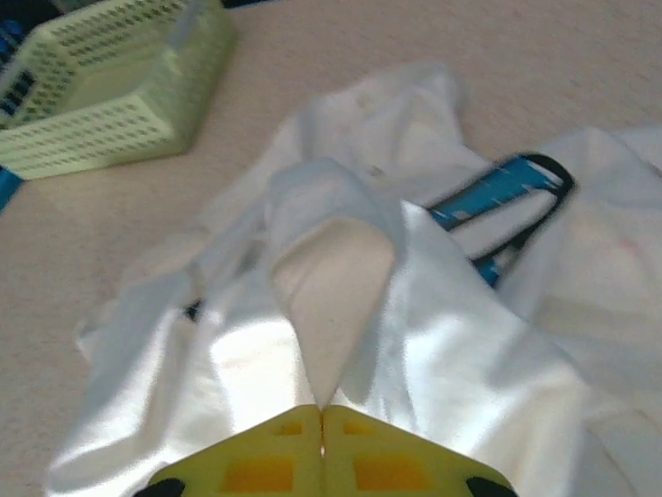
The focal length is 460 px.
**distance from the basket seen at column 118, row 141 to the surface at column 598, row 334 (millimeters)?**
448

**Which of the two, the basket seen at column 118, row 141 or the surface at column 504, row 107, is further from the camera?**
basket seen at column 118, row 141

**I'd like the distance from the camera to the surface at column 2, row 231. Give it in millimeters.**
527

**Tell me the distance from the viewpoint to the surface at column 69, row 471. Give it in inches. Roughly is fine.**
10

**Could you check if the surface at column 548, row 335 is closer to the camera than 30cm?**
yes

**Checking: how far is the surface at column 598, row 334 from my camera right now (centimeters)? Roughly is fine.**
24

